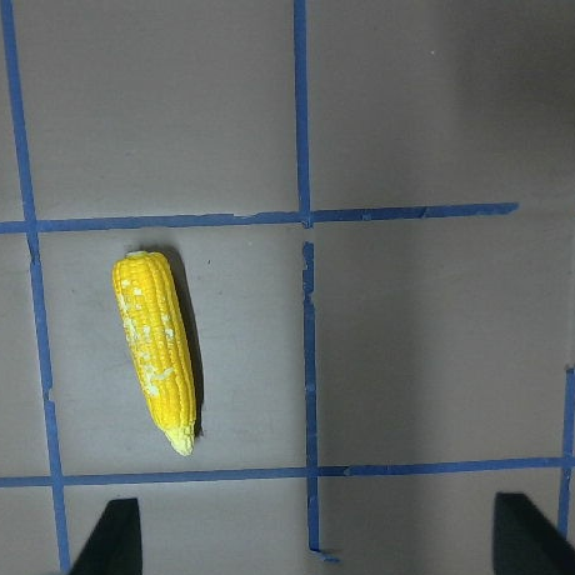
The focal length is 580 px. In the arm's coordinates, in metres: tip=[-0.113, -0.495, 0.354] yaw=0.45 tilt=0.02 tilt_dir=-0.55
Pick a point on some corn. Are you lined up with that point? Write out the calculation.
Corn: at (143, 275)
Going straight down, the gripper lands at: (279, 313)
Error right in the picture ≈ -0.110 m
Error up in the picture ≈ 0.041 m
Picture right, in the arm's axes = (cos(yaw), sin(yaw)) = (cos(0.45), sin(0.45)) = (0.900, 0.435)
Picture up, in the arm's axes = (-sin(yaw), cos(yaw)) = (-0.435, 0.900)
Move = error right × picture right + error up × picture up = -0.110 × (0.900, 0.435) + 0.041 × (-0.435, 0.900) = (-0.117, -0.011) m
Target = tip + move = (-0.113, -0.495) + (-0.117, -0.011) = (-0.230, -0.506) m
Length of the move = √((-0.117)² + (-0.011)²) = 0.118 m
Lined up (within 0.02 m)? 0.118 ≥ 0.02, so no
